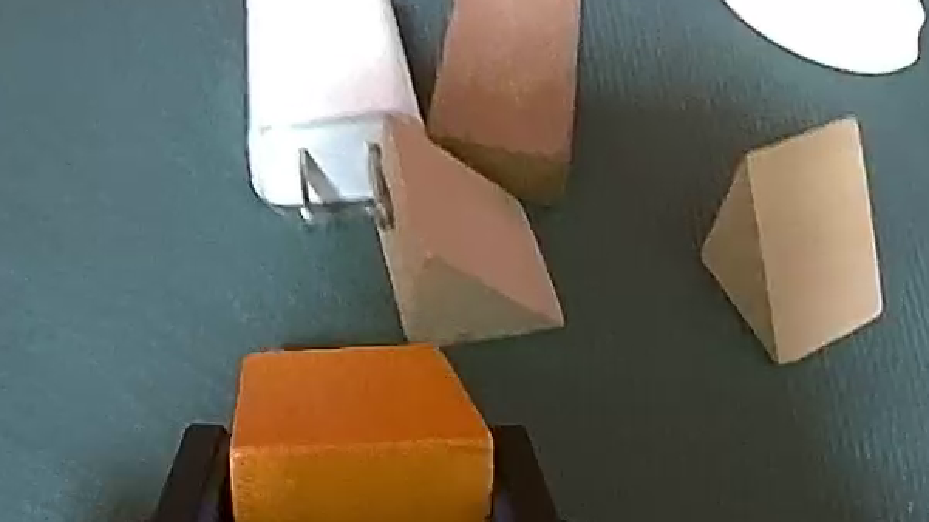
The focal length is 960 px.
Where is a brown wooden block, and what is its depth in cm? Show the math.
Pixel: (500, 111)
Edge pixels: (440, 67), (575, 89)
Span in the image = √((575 − 440)² + (89 − 67)²) = 137 px
True span ≈ 2.7 cm
Depth = focal length × true span / span in the image = 960 × 2.7 / 137 = 18.9 cm
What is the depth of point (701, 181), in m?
0.186
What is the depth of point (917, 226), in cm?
18.1
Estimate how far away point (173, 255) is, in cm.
16.7
